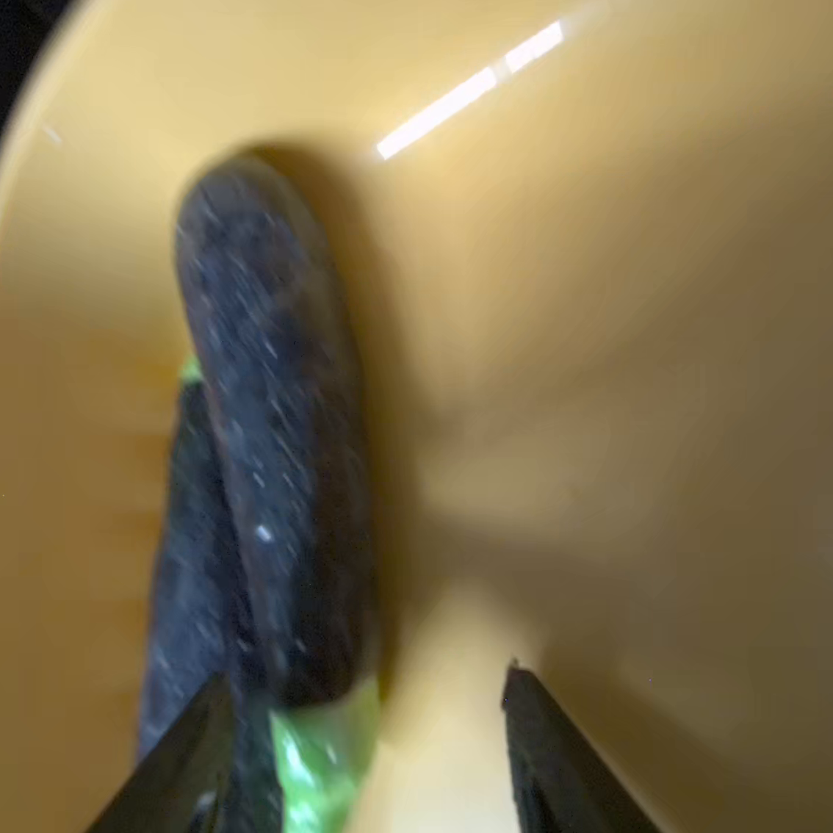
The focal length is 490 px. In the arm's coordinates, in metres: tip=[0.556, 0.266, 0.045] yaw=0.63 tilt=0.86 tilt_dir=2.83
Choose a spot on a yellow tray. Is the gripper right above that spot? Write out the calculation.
Yellow tray: pixel (759, 332)
Going straight down, the gripper lands at: (433, 672)
Offset right in the picture ≈ 0.067 m
Offset up in the picture ≈ 0.063 m
Picture right, in the arm's axes = (cos(yaw), sin(yaw)) = (cos(0.63), sin(0.63)) = (0.808, 0.589)
Picture up, in the arm's axes = (-sin(yaw), cos(yaw)) = (-0.589, 0.808)
Move = offset right * picture right + offset up * picture up = 0.067 * (0.808, 0.589) + 0.063 * (-0.589, 0.808) = (0.017, 0.090) m
Target = tip + move = (0.556, 0.266) + (0.017, 0.090) = (0.573, 0.356) m
Distance to move = sqrt(0.017^2 + 0.090^2) = 0.092 m
Lined up (within 0.02 m)? 0.092 >= 0.02, so no
